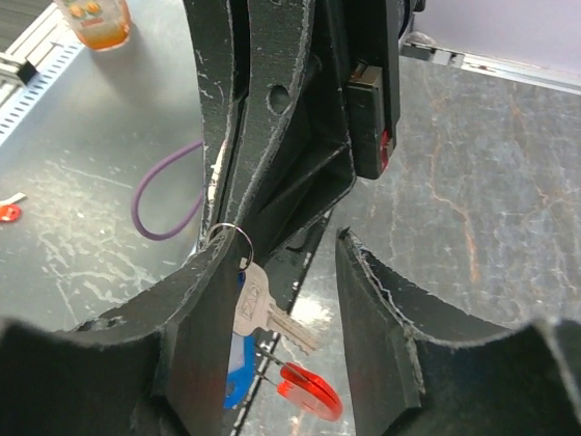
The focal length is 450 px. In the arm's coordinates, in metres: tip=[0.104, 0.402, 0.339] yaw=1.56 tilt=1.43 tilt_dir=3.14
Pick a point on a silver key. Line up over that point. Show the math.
Silver key: pixel (264, 301)
Going straight down, the gripper lands at: (317, 381)
Error right in the image ≈ -0.012 m
Error up in the image ≈ -0.012 m, after correcting for the viewing angle (in raw pixels, the point is above the landing spot)
Image right, in the arm's axes = (cos(yaw), sin(yaw)) = (cos(1.56), sin(1.56)) = (0.011, 1.000)
Image up, in the arm's axes = (-sin(yaw), cos(yaw)) = (-1.000, 0.011)
Move = error right × image right + error up × image up = -0.012 × (0.011, 1.000) + (-0.012) × (-1.000, 0.011) = (0.012, -0.012) m
Target = tip + move = (0.104, 0.402) + (0.012, -0.012) = (0.116, 0.390) m
Length of the move = √(0.012² + (-0.012)²) = 0.017 m
Already lined up (within 0.02 m)? 0.017 < 0.02, so yes
